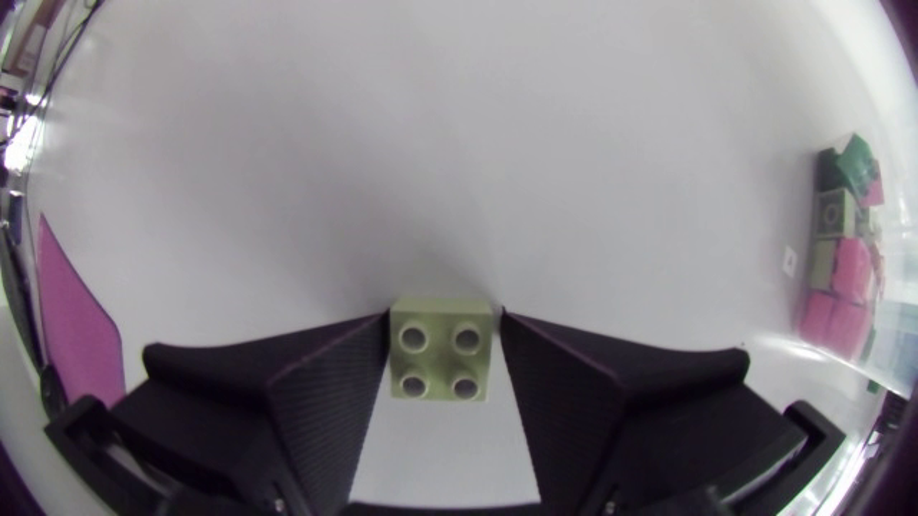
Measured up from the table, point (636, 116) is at 0 cm.
